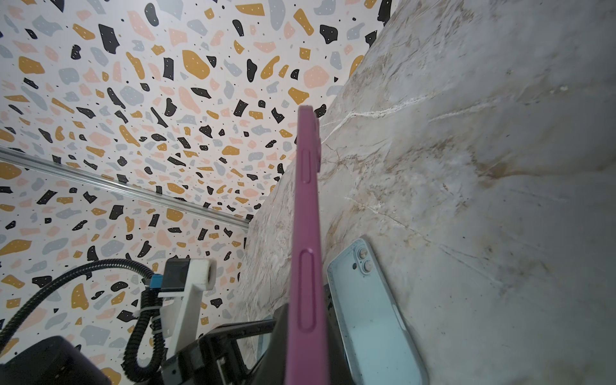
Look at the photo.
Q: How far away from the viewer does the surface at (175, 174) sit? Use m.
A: 0.810 m
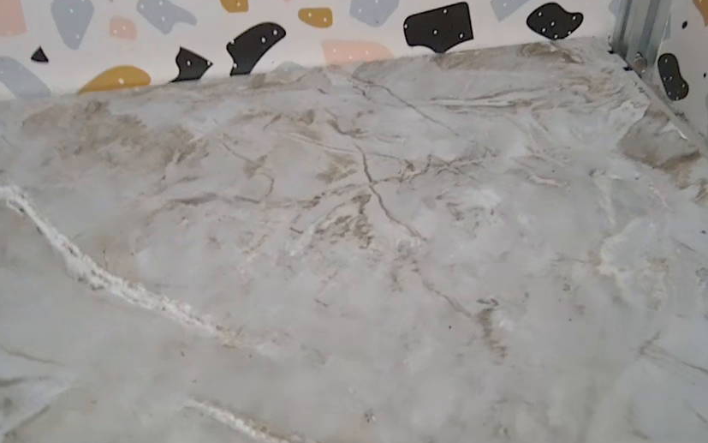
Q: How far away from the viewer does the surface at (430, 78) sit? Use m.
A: 0.435 m
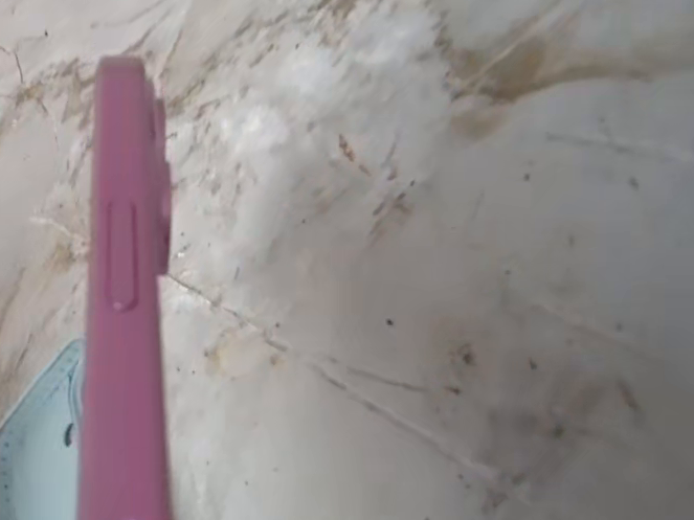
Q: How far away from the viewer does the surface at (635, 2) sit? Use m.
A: 0.169 m
